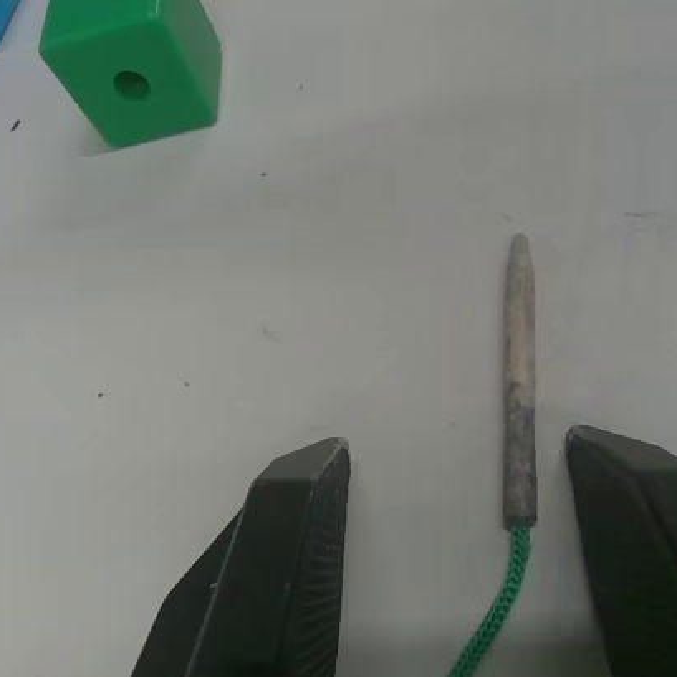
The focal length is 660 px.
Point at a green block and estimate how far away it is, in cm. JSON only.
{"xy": [139, 62], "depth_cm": 14.0}
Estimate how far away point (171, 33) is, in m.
0.14
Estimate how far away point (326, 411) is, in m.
0.11
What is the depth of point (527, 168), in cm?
12.8
